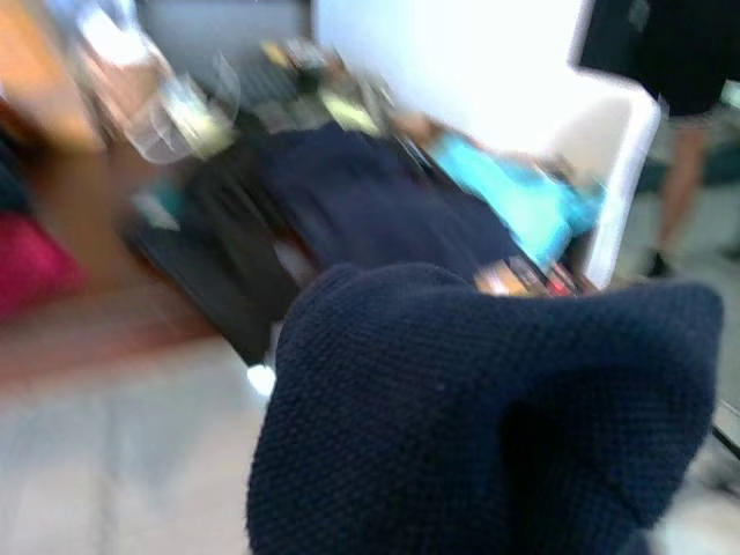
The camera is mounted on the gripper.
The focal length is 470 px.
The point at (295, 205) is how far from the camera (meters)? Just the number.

0.515

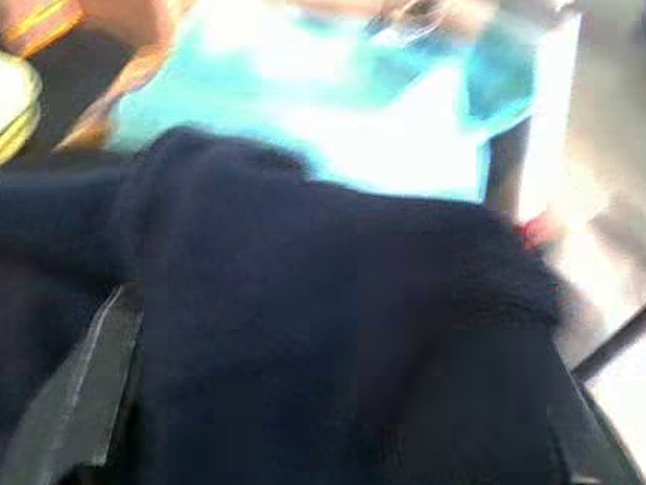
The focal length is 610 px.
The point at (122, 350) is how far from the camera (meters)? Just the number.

0.070

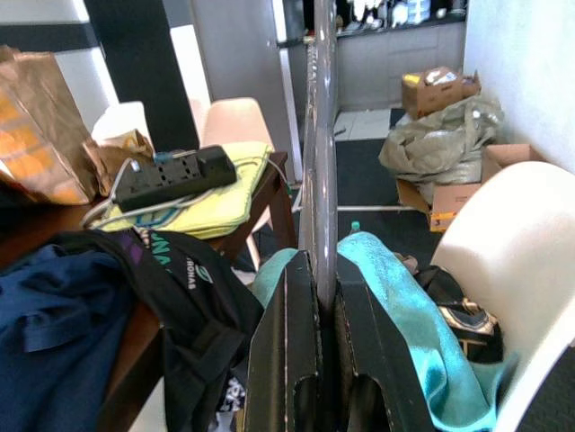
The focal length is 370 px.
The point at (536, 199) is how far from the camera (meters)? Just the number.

0.474

